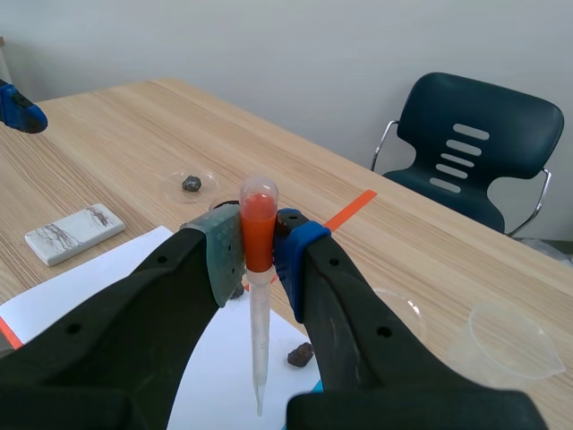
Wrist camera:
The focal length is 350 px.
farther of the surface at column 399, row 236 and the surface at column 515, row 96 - the surface at column 515, row 96
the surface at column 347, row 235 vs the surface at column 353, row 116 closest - the surface at column 347, row 235
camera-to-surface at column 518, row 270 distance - 51.8 centimetres
